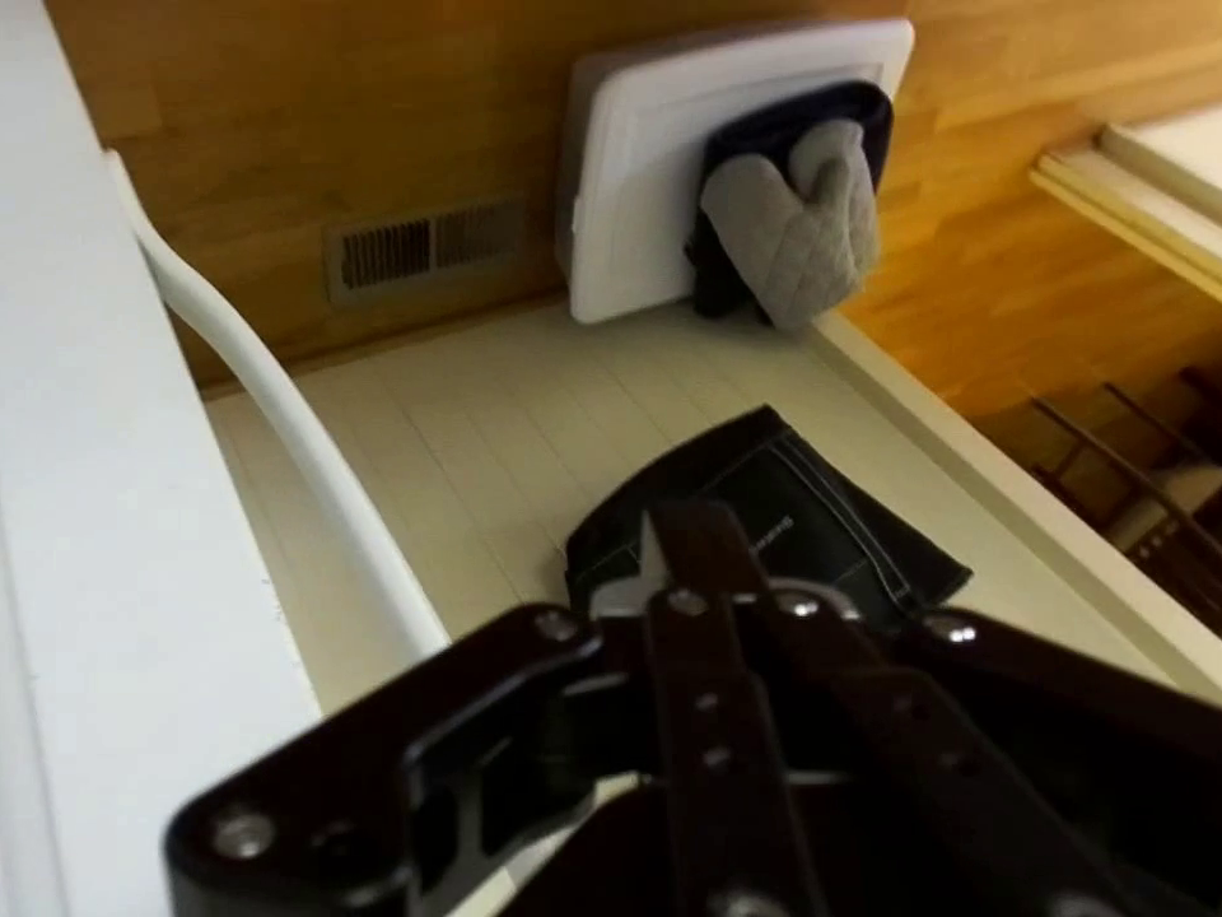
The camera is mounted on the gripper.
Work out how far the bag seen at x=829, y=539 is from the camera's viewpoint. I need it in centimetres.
That's 108.0 centimetres.
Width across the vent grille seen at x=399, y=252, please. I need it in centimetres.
9.5 centimetres
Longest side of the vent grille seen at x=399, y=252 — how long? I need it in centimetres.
Looks like 29.5 centimetres.
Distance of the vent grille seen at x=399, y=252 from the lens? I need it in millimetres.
Its depth is about 1318 millimetres.
